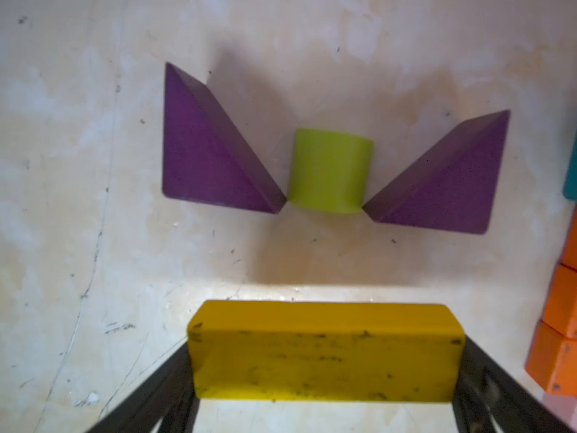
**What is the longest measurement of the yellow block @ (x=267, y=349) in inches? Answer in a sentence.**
In real life, the yellow block @ (x=267, y=349) is about 3.6in long.

